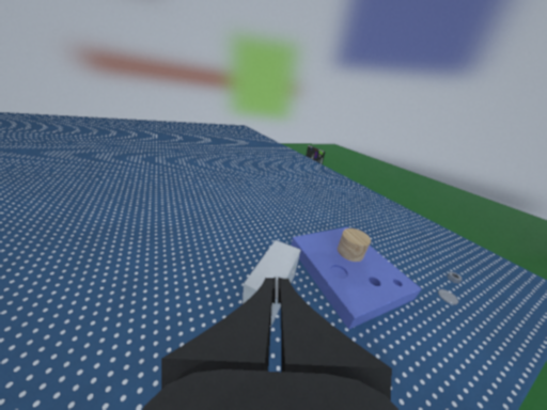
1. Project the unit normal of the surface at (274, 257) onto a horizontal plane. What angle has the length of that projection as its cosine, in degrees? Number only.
90
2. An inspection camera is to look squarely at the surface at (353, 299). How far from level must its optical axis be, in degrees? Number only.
90
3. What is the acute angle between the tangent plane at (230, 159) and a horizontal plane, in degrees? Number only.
0
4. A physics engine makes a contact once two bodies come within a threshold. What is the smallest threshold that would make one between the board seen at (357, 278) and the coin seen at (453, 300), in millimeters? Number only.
38
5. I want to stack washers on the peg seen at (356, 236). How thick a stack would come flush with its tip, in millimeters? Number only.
27
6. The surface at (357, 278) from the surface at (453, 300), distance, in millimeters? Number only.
125
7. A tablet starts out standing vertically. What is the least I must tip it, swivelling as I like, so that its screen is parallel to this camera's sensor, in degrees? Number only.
29
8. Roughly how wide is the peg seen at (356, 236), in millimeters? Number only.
35
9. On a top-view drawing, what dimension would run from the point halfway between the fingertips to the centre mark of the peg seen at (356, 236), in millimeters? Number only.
145
